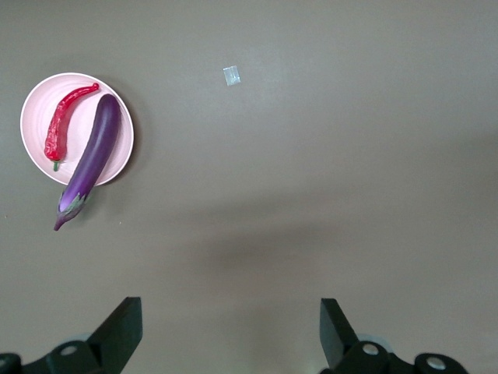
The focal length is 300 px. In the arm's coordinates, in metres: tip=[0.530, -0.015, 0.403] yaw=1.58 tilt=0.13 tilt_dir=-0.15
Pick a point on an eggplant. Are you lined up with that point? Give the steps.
Eggplant: at (101, 143)
Going straight down, the gripper lands at: (250, 177)
Offset right in the picture ≈ -0.250 m
Offset up in the picture ≈ 0.068 m
Picture right, in the arm's axes = (cos(yaw), sin(yaw)) = (cos(1.58), sin(1.58)) = (-0.009, 1.000)
Picture up, in the arm's axes = (-sin(yaw), cos(yaw)) = (-1.000, -0.009)
Move = offset right × picture right + offset up × picture up = -0.250 × (-0.009, 1.000) + 0.068 × (-1.000, -0.009) = (-0.066, -0.251) m
Target = tip + move = (0.530, -0.015) + (-0.066, -0.251) = (0.464, -0.266) m
Length of the move = √((-0.066)² + (-0.251)²) = 0.260 m
Lined up (within 0.02 m)? 0.260 ≥ 0.02, so no
